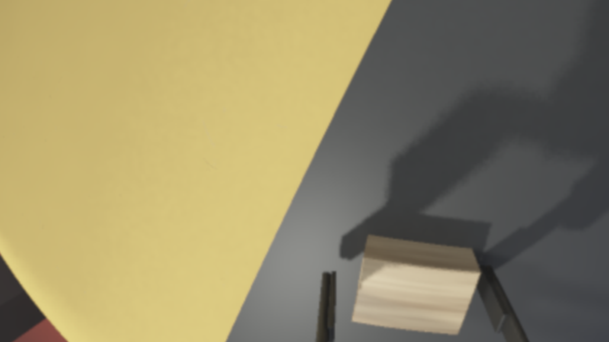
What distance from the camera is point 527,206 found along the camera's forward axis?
117 mm

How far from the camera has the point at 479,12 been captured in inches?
4.08

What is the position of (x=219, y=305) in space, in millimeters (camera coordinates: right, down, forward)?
(-49, 77, 178)

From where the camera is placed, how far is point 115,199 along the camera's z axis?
0.181m

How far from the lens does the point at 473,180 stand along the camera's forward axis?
0.397 ft

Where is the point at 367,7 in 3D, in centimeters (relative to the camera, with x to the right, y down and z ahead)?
(2.4, -6.3, 11.7)

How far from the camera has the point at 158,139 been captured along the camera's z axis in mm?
160

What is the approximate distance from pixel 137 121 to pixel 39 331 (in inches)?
104.26

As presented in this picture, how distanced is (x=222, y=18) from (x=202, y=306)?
0.156m

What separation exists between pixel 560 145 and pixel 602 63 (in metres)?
0.041

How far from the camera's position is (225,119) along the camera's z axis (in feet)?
0.480

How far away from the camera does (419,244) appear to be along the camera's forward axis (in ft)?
0.432

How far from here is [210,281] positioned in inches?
6.87

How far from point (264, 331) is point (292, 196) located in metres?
0.083
